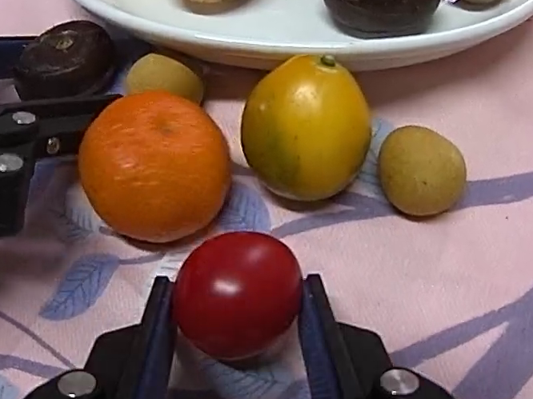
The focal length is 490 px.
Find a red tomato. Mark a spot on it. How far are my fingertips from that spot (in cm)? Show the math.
Where the fingertips would meet: at (244, 302), depth ~ 12.9 cm
Red tomato: at (238, 294), depth ~ 10.5 cm
Ahead = object depth - fingertip depth = 10.5 - 12.9 = -2.4 cm
Right of the fingertips ~ -0.2 cm
Down from the fingertips ~ -0.9 cm
Distance = sqrt(ahead**2 + right**2 + down**2) = sqrt((-2.4)**2 + (-0.2)**2 + (-0.9)**2) = 2.6 cm
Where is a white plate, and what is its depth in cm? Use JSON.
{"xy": [526, 9], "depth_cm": 14.8}
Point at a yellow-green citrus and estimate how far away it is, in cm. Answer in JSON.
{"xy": [306, 125], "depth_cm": 12.8}
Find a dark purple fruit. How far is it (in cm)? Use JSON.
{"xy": [64, 58], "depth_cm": 17.8}
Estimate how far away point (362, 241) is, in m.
0.143
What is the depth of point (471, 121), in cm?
16.3
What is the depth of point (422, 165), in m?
0.132
